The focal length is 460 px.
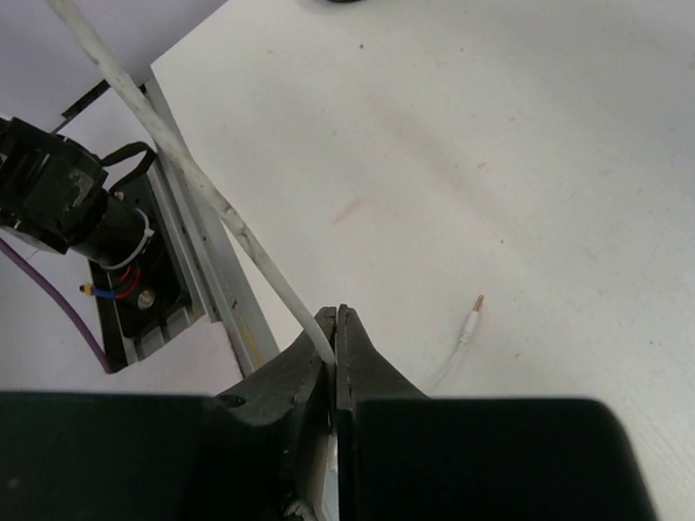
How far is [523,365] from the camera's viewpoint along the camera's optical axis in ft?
0.885

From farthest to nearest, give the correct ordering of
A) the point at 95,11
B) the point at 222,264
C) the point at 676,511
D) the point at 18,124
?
1. the point at 95,11
2. the point at 222,264
3. the point at 18,124
4. the point at 676,511

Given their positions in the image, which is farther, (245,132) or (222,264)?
(245,132)

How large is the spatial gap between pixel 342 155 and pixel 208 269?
16.1 centimetres

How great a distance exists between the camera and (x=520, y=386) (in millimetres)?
265

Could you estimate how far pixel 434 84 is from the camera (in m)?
0.393

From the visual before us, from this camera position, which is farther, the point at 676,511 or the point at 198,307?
the point at 198,307

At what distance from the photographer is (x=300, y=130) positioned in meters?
0.439

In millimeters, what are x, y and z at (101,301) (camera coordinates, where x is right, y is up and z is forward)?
(-245, -41, 457)

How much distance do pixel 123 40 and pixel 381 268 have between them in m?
0.515

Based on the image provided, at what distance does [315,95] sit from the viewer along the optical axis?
0.452 meters

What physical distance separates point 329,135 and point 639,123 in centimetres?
24.3

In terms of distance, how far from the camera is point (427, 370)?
293mm

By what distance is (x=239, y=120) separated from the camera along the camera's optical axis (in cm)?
48.6

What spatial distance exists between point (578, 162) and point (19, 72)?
25.76 inches

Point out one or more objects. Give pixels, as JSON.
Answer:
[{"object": "cable", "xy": [193, 176]}]

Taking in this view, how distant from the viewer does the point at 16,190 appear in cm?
33.5

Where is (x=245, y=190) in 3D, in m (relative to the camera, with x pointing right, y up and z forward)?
(-0.096, 0.066, 0.436)
